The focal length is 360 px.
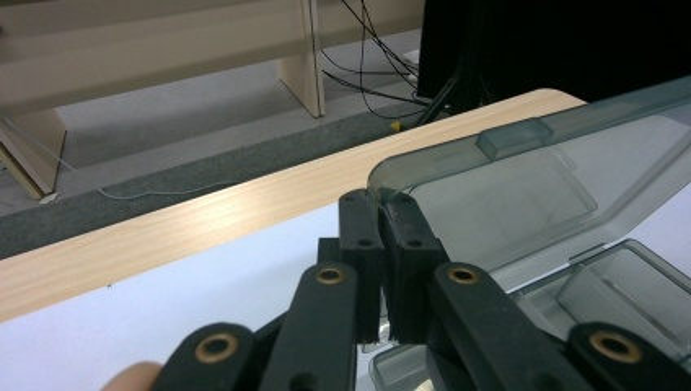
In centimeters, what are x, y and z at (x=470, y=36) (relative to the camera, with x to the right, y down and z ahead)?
(43.4, -55.5, 122.4)

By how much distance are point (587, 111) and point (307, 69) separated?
164.9cm

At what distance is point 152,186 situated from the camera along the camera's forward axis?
143.2 centimetres

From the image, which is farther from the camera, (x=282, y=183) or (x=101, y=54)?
(x=101, y=54)

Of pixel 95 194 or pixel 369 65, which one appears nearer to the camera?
pixel 95 194

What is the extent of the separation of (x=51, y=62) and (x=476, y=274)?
159.1cm

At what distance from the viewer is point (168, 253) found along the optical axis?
325 mm

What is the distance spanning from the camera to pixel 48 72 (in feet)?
3.962

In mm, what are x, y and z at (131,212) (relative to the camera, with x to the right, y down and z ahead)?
(-805, 62, 1322)

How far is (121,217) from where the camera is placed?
1303 millimetres

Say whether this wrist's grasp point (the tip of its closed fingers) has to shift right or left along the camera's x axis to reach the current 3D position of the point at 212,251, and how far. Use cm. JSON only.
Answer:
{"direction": "left", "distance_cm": 12.2}

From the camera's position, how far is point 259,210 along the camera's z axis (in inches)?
14.25

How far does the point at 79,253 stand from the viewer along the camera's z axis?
1.080 feet

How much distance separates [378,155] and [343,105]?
1529 millimetres

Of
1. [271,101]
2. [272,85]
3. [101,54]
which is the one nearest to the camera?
[101,54]

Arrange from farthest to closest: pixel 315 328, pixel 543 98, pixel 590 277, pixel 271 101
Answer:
pixel 271 101 → pixel 543 98 → pixel 590 277 → pixel 315 328

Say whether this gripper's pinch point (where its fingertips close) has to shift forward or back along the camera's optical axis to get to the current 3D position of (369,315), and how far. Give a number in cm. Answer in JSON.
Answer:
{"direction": "back", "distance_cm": 3.2}

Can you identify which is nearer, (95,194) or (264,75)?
(95,194)

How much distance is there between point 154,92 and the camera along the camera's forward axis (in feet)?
6.882

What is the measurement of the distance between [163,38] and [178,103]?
736 mm

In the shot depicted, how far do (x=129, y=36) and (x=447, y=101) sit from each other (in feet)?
3.969

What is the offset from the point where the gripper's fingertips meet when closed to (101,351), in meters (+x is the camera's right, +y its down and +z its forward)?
(-0.174, 0.097, 0.123)

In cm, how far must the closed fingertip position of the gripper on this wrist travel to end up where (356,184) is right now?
27.4

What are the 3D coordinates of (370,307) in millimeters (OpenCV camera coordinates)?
(6, 26, 81)

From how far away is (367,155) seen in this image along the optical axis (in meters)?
0.424

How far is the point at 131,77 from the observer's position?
134.0 centimetres

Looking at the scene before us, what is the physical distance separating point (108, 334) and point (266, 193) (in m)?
0.187
